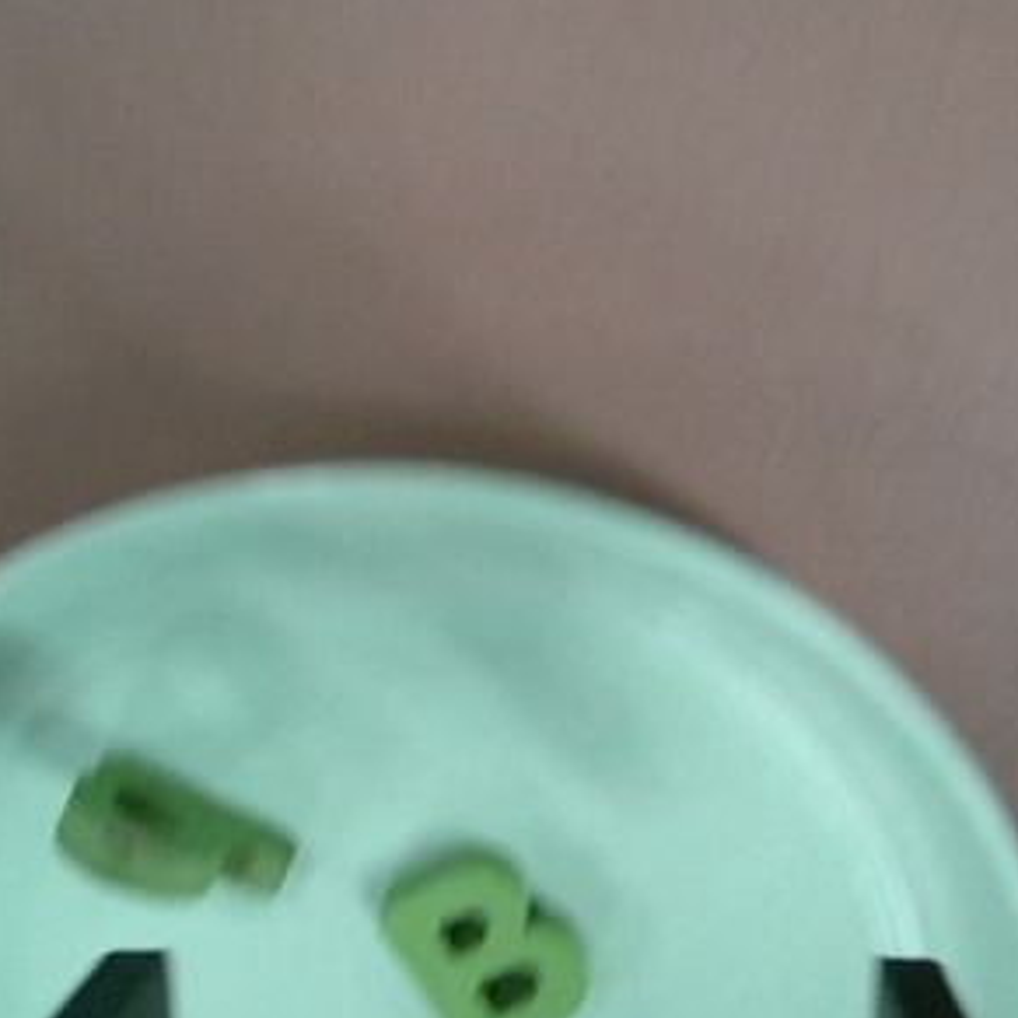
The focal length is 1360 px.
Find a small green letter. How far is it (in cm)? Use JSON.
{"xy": [498, 963], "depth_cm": 20.0}
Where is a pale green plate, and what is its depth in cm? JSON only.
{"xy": [421, 662], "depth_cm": 19.9}
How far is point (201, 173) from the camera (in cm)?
18.9
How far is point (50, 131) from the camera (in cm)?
18.7
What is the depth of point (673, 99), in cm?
18.8
